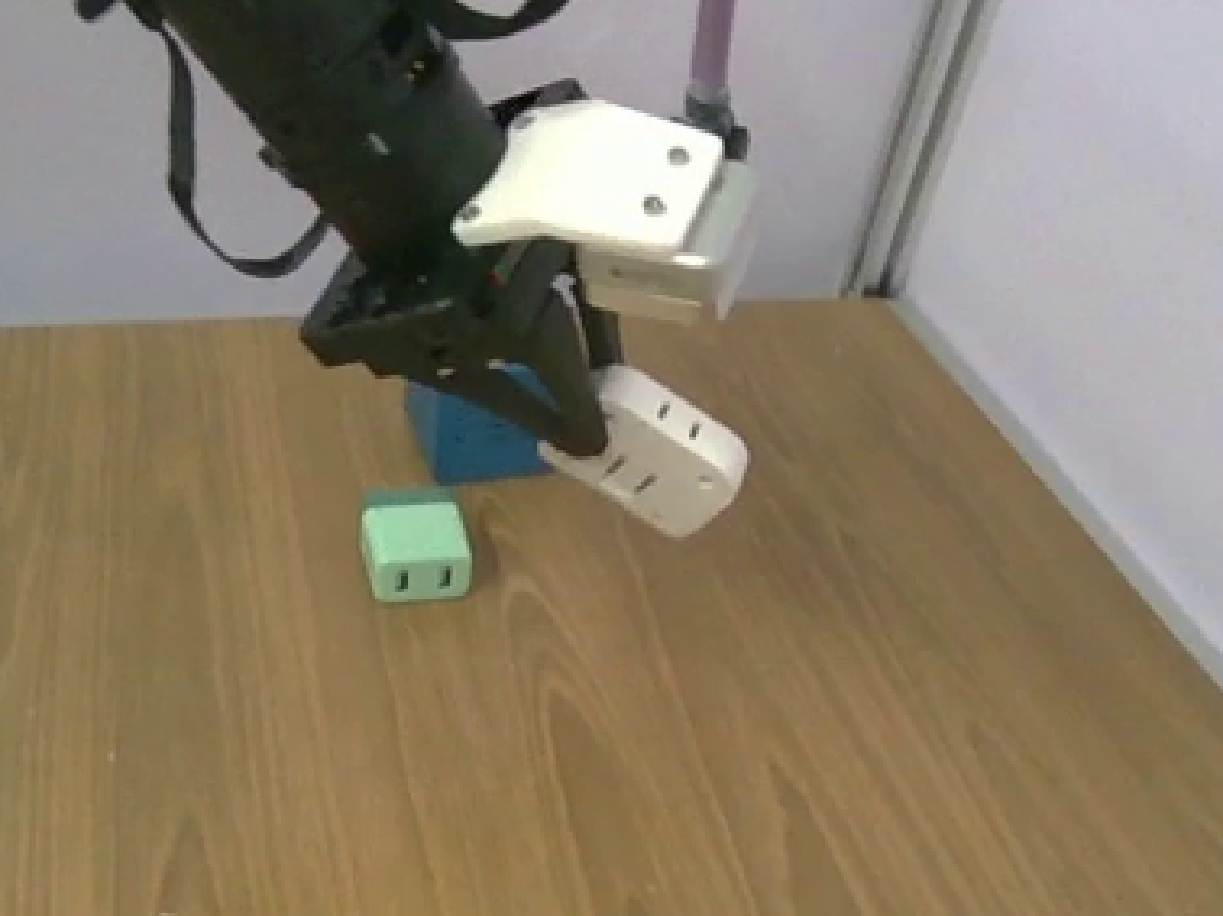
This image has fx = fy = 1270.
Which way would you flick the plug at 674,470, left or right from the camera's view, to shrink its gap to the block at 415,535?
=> Left
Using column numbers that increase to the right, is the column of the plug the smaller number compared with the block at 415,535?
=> No
